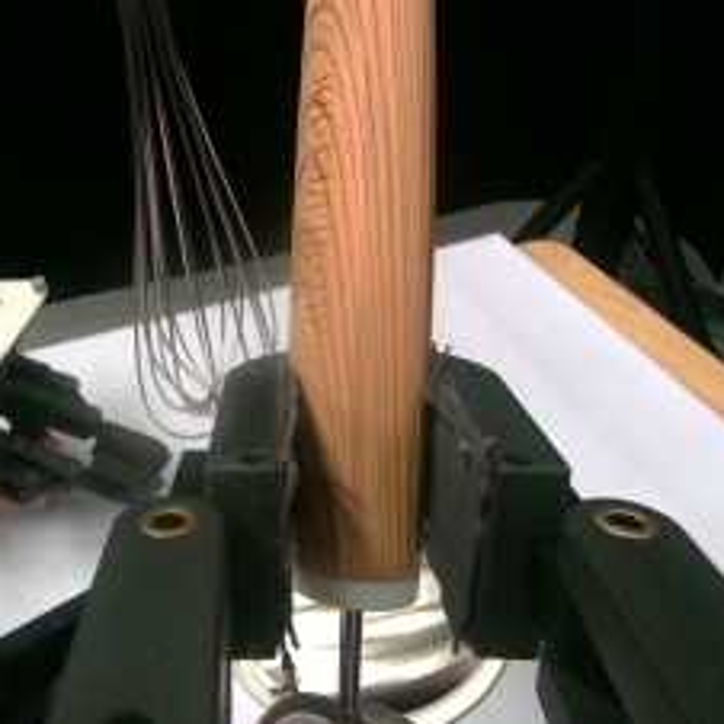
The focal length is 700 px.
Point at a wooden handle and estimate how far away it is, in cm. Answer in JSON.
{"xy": [366, 100], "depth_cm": 9.4}
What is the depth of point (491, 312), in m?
0.51
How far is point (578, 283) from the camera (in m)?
0.56
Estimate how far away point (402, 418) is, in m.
0.10
